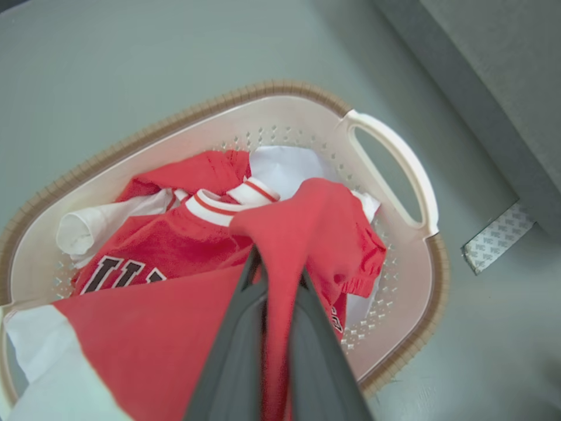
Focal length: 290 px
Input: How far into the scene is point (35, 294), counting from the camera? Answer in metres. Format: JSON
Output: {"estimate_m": 0.199}
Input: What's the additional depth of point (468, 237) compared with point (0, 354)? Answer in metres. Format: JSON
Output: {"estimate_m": 0.237}
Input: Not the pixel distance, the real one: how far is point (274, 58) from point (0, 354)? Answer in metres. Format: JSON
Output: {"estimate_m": 0.438}
